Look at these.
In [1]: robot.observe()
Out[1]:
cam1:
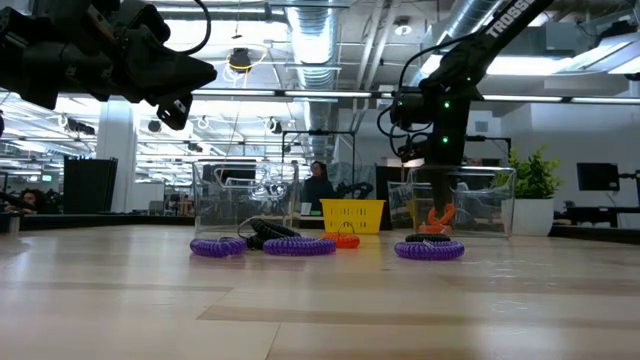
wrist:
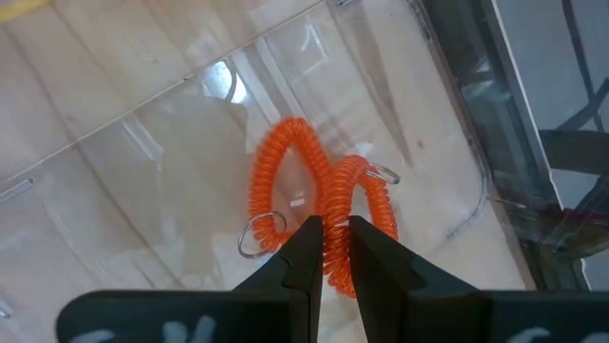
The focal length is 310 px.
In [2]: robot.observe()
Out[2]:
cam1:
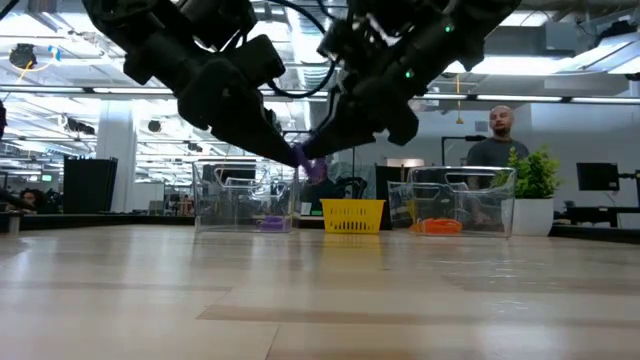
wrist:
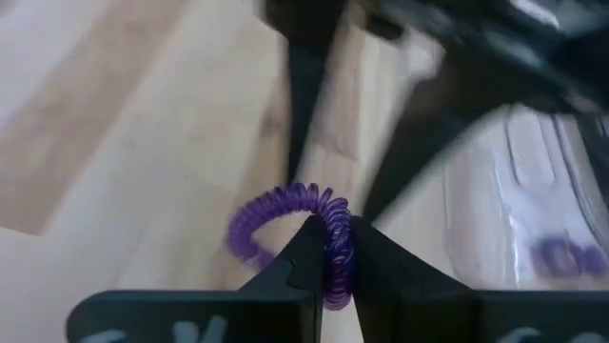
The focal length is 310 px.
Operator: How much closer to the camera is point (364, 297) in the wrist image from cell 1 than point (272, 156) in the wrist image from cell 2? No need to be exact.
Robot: 14 cm.
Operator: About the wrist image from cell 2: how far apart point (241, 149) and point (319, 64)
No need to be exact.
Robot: About 13 cm.
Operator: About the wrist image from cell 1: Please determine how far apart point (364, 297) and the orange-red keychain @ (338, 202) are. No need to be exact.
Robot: About 4 cm.
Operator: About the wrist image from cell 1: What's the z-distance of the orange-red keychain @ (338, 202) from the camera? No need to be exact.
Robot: About 11 cm.
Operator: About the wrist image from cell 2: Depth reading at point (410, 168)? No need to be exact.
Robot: About 11 cm.
